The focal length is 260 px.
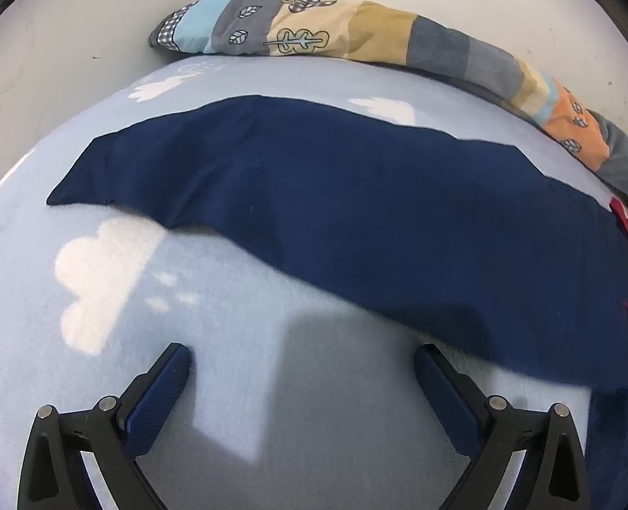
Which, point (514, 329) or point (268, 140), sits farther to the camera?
point (268, 140)

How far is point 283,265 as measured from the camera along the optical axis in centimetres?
11.5

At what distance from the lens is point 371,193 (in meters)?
0.134

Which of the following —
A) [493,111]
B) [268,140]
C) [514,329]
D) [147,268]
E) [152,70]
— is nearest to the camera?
[514,329]

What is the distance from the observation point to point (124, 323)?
0.096 m

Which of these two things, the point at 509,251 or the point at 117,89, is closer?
the point at 509,251

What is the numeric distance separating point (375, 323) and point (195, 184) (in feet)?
0.399

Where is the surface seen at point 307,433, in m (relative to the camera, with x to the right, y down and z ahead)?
(-0.002, 0.062, 0.076)

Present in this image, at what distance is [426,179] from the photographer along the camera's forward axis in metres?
0.139

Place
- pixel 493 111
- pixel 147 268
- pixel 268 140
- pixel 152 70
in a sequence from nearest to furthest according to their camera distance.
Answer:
1. pixel 147 268
2. pixel 268 140
3. pixel 493 111
4. pixel 152 70

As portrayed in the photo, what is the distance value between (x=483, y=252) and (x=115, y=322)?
0.603 feet

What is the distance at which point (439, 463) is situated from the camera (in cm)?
6.7

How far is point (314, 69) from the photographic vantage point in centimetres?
34.8

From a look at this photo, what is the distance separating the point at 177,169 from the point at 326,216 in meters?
0.102

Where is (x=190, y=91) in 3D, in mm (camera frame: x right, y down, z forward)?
(-170, -235, 290)

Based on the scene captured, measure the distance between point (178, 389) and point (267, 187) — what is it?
0.350ft

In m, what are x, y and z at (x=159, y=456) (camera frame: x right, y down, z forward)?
(-0.057, 0.075, 0.064)

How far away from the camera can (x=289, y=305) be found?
107mm

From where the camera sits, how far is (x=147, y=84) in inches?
14.01

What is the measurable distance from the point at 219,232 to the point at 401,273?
91mm

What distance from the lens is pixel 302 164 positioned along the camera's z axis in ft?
0.482

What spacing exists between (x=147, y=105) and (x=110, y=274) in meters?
0.295
